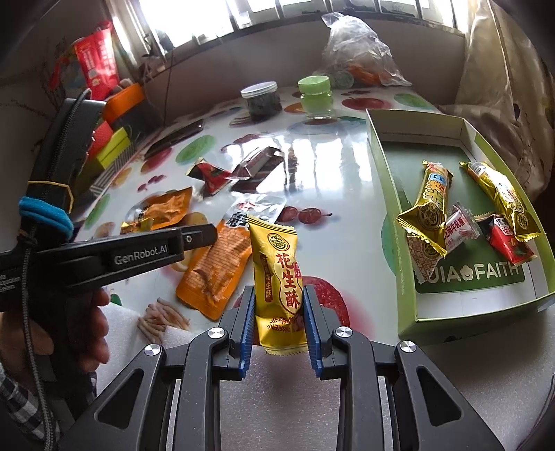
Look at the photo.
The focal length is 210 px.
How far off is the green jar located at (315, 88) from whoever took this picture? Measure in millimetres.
271 millimetres.
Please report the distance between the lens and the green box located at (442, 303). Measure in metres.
0.105 metres.
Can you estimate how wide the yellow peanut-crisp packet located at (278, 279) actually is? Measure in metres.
0.025 metres.
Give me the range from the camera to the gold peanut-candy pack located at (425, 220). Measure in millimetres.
103 millimetres.
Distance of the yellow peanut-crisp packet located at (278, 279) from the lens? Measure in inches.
4.1 inches.
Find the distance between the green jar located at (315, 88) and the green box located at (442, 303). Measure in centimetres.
32.4 centimetres.
